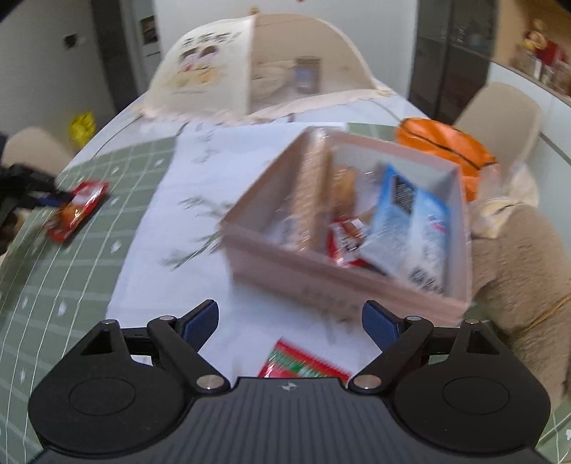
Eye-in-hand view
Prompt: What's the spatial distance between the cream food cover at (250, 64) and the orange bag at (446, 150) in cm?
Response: 41

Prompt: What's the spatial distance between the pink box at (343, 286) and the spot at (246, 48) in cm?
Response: 53

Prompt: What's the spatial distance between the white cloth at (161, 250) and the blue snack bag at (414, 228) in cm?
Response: 26

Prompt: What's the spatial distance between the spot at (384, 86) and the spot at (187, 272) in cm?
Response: 72

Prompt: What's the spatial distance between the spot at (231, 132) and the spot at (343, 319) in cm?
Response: 36

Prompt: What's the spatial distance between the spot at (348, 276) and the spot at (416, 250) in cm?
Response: 7

